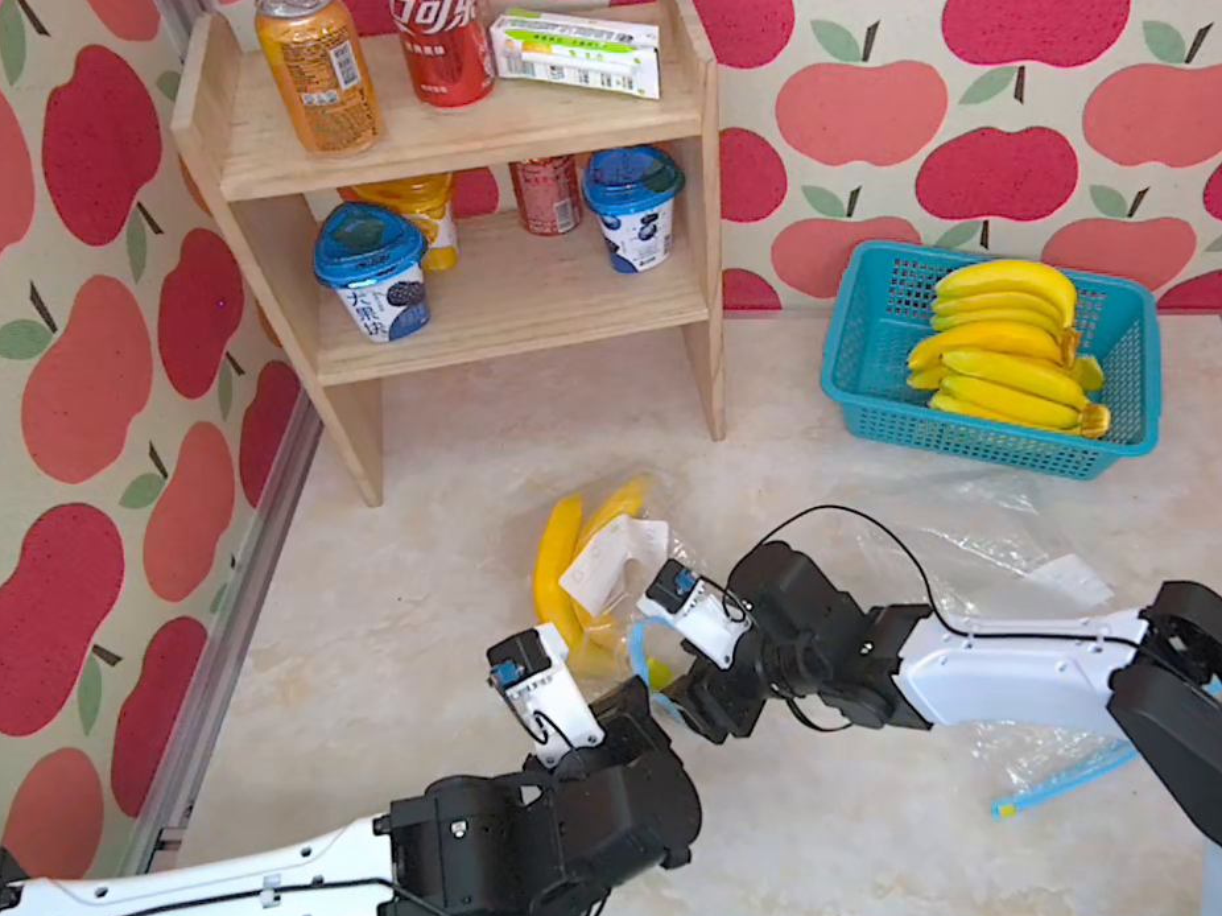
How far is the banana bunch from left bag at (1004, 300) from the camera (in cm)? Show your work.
Physical size: about 15.9 cm
Edges: (932, 300), (1076, 300)
Apparent size = 1076 - 932 = 144 px
Focal length: about 970 px
Distance = focal length * physical size / apparent size = 970 * 15.9 / 144 = 107.1 cm
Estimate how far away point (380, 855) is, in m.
0.52
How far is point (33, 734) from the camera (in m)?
0.76
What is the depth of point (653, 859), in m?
0.55
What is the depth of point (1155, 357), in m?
1.05
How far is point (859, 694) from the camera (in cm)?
67.4
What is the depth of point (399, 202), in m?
0.90
